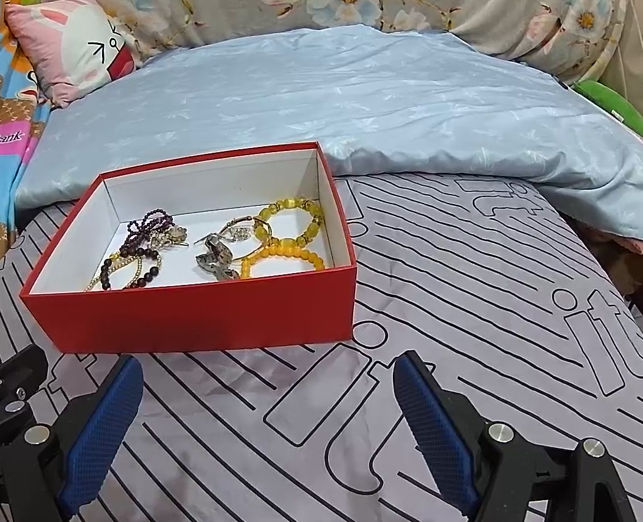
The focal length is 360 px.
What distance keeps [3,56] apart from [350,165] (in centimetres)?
84.2

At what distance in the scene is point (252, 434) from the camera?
0.193 m

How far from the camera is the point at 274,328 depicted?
226mm

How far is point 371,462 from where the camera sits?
180 mm

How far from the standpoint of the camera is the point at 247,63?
0.772 meters

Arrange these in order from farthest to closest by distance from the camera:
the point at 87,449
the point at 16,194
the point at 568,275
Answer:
the point at 16,194, the point at 568,275, the point at 87,449

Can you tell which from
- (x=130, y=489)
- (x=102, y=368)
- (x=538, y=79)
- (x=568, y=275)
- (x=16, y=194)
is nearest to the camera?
(x=130, y=489)

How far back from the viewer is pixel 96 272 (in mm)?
298

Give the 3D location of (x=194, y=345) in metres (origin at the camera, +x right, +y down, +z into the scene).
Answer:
(-0.084, 0.057, 0.230)

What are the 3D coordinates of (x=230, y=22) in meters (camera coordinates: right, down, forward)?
(-0.249, -0.726, 0.914)

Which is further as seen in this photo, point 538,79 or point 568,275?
point 538,79

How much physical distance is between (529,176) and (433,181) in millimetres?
147

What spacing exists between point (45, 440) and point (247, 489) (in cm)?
14.4

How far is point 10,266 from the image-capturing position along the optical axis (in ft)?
0.998

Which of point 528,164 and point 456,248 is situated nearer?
point 456,248

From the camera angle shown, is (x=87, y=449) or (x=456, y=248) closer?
(x=87, y=449)

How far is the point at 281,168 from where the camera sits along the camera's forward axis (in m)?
0.348

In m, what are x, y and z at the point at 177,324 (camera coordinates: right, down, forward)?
(-0.089, 0.040, 0.213)

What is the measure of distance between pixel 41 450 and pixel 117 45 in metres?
1.124

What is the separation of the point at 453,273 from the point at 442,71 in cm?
64.6

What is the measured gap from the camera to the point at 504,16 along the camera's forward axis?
32.84 inches

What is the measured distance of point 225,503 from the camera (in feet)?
0.530

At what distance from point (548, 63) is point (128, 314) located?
1286 mm
